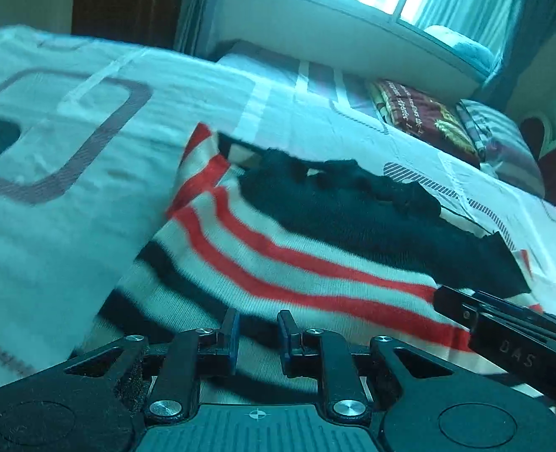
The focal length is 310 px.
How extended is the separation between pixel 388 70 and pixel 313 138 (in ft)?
5.466

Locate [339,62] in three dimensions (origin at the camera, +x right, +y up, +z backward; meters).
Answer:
(0.377, 0.987, -1.689)

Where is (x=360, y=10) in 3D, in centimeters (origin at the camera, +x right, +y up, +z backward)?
(49.6, 125.4, -146.5)

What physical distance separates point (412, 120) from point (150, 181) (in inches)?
48.47

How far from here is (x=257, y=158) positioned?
304 millimetres

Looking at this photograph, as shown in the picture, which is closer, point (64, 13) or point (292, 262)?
point (292, 262)

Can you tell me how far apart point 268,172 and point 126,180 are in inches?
5.01

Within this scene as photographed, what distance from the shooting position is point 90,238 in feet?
0.667

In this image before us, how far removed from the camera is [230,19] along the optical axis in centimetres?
154.5

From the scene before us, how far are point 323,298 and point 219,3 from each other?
6.199 ft

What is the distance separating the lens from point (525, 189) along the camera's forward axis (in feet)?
4.017

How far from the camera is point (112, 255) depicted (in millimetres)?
201

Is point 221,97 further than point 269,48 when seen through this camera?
No

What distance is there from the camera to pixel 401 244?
0.269m

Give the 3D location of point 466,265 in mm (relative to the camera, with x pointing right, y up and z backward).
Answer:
(199, -38, -287)

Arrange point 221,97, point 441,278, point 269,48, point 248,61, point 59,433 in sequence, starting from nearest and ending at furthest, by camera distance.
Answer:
1. point 59,433
2. point 441,278
3. point 221,97
4. point 248,61
5. point 269,48

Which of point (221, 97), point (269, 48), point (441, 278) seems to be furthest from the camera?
point (269, 48)

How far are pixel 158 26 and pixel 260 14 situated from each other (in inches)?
25.17

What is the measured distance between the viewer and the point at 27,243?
0.585ft

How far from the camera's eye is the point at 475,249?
31.8 cm

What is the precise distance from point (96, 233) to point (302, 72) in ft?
5.113

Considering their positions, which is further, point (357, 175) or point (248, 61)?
point (248, 61)

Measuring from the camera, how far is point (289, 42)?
163.2 cm
